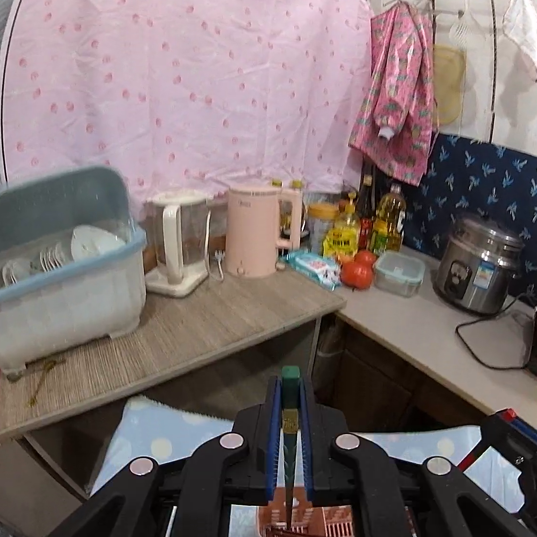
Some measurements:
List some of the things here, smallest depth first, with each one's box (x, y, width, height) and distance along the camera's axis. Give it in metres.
- glass blender jug: [145, 190, 65, 107], 0.590 m
- silver rice cooker: [434, 216, 89, 99], 0.669 m
- pink electric kettle: [224, 185, 78, 92], 0.722 m
- clear plastic container: [374, 251, 52, 46], 0.792 m
- red tomato: [340, 261, 33, 29], 0.801 m
- red tomato: [354, 250, 23, 18], 0.848 m
- cooking oil bottle: [323, 192, 38, 71], 0.889 m
- clear plastic container: [308, 202, 30, 53], 0.902 m
- cooking oil bottle: [369, 183, 37, 73], 0.935 m

